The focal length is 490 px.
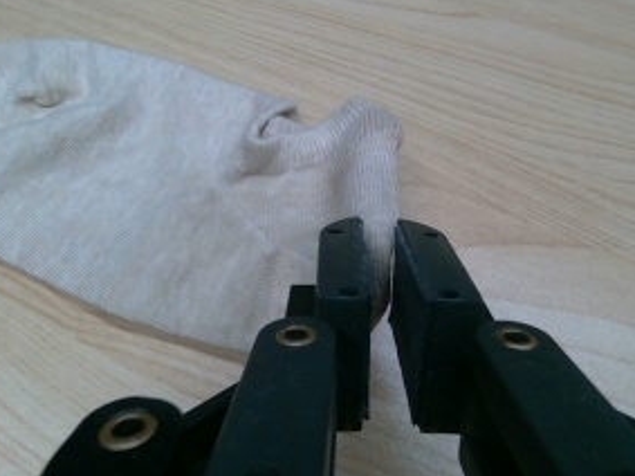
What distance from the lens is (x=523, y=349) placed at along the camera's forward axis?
0.218ft

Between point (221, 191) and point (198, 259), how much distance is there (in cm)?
2.4

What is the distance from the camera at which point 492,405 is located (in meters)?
0.062

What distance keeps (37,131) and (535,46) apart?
0.594ft

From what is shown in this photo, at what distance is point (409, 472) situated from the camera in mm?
108

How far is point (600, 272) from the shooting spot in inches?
5.35

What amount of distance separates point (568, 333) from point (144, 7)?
193 millimetres

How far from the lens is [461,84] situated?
177mm

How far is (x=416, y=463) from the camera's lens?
0.357 ft

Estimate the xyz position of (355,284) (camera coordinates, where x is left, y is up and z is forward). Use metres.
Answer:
(-0.006, -0.008, 0.081)

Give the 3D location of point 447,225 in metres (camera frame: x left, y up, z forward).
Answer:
(-0.039, 0.004, 0.143)

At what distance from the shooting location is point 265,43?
0.187 m

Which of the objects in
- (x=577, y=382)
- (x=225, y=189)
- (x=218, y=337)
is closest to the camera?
(x=577, y=382)

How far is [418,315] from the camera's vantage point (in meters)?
0.078

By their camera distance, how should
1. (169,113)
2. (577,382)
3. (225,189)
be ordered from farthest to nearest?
(169,113) > (225,189) > (577,382)

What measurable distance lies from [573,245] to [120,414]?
129mm

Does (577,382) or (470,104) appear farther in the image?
(470,104)

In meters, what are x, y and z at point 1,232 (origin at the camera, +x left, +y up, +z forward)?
(0.087, 0.001, 0.137)

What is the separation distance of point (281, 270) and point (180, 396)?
38mm

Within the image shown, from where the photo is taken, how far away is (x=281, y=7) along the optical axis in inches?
7.85

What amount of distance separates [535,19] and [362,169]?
0.129 meters

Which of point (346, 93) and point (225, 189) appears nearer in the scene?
point (225, 189)

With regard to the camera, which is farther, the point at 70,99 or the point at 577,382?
the point at 70,99
